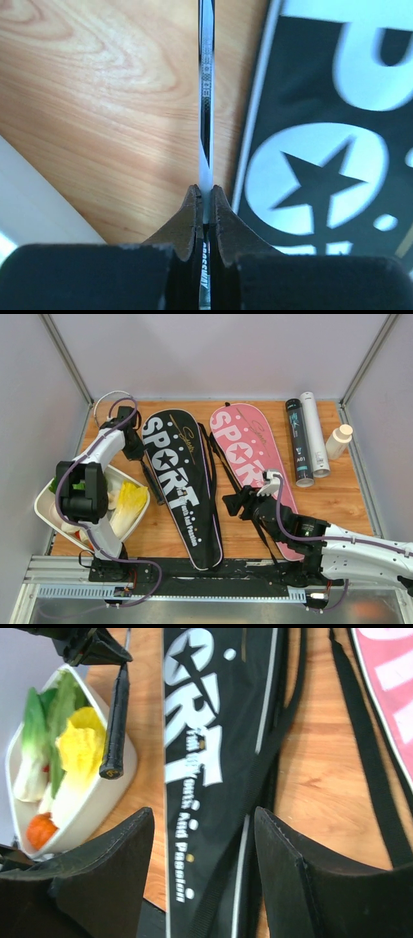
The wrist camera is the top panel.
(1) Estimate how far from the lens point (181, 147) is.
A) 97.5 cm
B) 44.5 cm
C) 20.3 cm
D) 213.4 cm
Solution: C) 20.3 cm
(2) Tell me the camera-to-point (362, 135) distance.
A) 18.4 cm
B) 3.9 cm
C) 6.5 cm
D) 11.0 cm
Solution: A) 18.4 cm
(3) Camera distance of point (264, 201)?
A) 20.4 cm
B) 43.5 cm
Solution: A) 20.4 cm
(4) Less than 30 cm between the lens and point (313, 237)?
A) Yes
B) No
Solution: A) Yes
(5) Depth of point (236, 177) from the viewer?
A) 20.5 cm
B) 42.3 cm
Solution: A) 20.5 cm
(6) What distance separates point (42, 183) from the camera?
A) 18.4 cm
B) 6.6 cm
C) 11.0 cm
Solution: A) 18.4 cm
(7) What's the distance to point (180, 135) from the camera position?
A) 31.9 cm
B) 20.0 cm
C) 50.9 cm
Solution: B) 20.0 cm
